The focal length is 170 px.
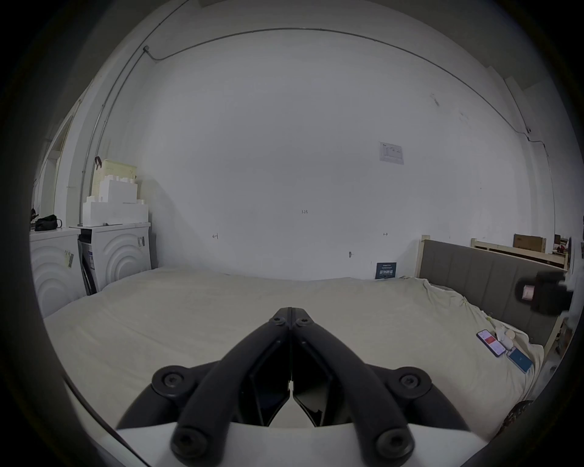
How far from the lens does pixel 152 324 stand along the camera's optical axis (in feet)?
1.442

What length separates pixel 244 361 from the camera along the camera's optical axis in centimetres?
5.6

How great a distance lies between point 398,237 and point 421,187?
0.473m

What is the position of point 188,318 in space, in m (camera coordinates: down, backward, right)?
(0.329, -0.538, -0.403)

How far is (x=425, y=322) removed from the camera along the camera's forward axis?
512 millimetres

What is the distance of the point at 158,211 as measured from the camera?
1.193 metres

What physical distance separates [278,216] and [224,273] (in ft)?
1.928

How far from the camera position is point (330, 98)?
107.3 cm

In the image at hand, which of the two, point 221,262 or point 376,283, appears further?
point 221,262

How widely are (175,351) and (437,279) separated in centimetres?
137.8

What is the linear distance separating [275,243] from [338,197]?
0.546 meters

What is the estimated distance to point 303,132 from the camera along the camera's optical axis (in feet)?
3.641

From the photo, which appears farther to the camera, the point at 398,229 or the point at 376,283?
the point at 398,229

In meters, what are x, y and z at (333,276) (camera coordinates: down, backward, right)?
(0.303, -1.181, 0.292)

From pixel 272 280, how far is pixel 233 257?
1.120ft

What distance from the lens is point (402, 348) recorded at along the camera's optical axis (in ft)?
1.333

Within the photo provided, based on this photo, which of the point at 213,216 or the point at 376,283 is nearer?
the point at 376,283

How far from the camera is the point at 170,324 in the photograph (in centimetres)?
47.1

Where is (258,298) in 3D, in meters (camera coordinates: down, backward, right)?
(0.317, -0.801, -0.167)

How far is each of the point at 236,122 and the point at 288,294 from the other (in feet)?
4.226

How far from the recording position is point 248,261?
1.193m
